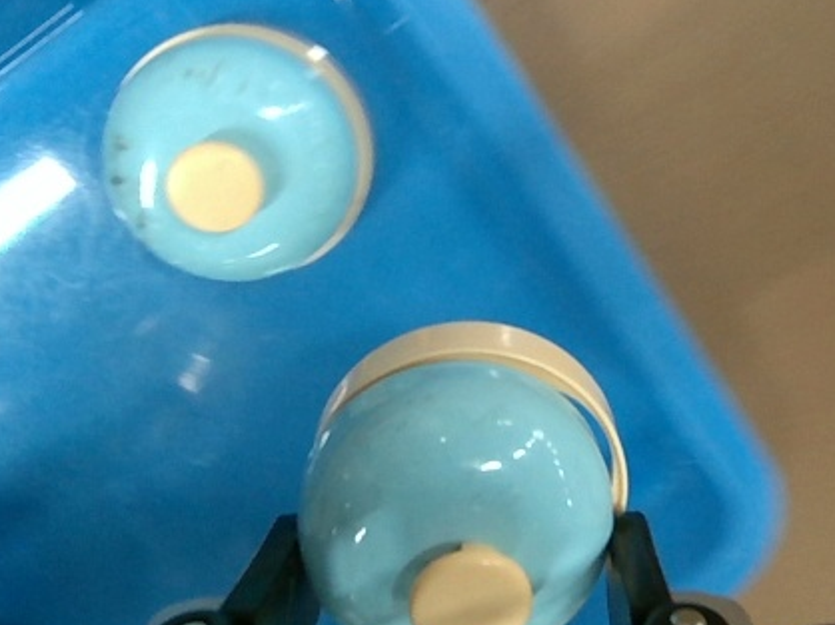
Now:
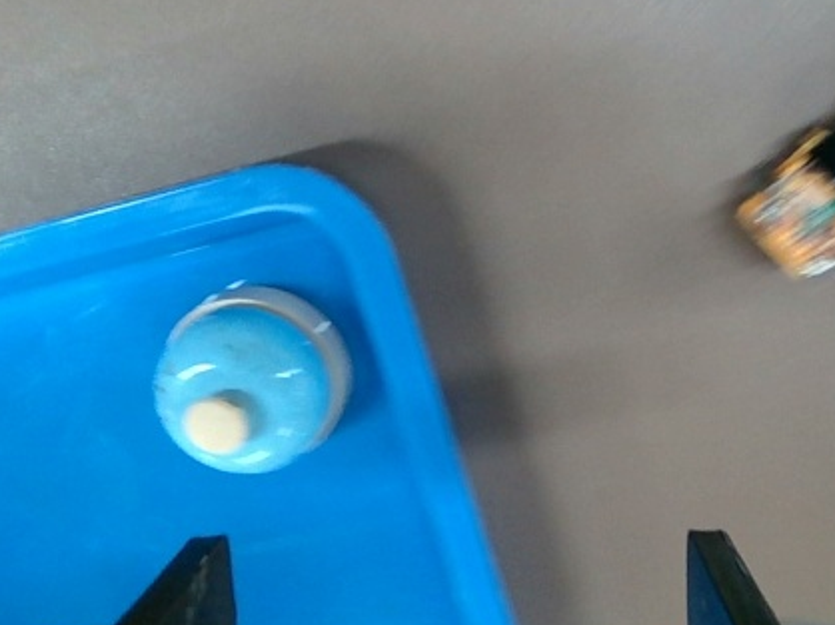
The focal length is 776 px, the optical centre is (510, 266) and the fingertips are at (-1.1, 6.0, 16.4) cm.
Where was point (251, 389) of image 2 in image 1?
[247, 122]
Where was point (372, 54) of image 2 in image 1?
out of view
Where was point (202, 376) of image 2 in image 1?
[172, 127]
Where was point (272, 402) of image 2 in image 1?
[284, 135]
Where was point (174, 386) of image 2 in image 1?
[136, 161]
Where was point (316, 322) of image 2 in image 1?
[306, 48]
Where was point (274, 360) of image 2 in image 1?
[266, 78]
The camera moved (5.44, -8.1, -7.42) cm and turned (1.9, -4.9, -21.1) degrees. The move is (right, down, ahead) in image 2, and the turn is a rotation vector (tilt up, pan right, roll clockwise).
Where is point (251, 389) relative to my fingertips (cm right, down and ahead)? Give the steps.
In image 1: (247, 122)
Lens distortion: small
Without the rotation = (247, 122) rotated by (-1.9, 4.9, 21.1) degrees = (381, 80)
Shift in y = 80 − 389 = -309 px
Pixels from centre = 80 − 266 = -186 px
Depth = (focal length × move down − pixels from centre × move ahead) ÷ shift = (776 × (-8.1) − (-186) × (-7.42)) ÷ (-309) = (-6285.6 − 1380.12) ÷ (-309) = -7665.72 ÷ (-309) = 24.8 cm
Right of the camera = (x − centre x) × depth ÷ focal length = (251 − 510) × 24.8 ÷ 776 = -8.3 cm
Down from the camera = (y − centre y) × depth ÷ focal length = (389 − 266) × 24.8 ÷ 776 = 3.9 cm
Offset = (right, down, depth) − fingertips = (-8.3, 3.9, 24.8) − (-1.1, 6.0, 16.4) = (-7.2, -2.1, 8.4) cm
Between the fingers? no
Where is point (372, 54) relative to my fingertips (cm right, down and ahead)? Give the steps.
In image 1: out of view, so can't triangulate
Depth ≈ 25.1 cm
Right of the camera = (x − centre x) × depth ÷ focal length = (372 − 510) × 25.1 ÷ 776 = -4.5 cm
Down from the camera = (y − centre y) × depth ÷ focal length = (54 − 266) × 25.1 ÷ 776 = -6.9 cm
Offset = (right, down, depth) − fingertips = (-4.5, -6.9, 25.1) − (-1.1, 6.0, 16.4) = (-3.4, -12.9, 8.7) cm
Between the fingers? no
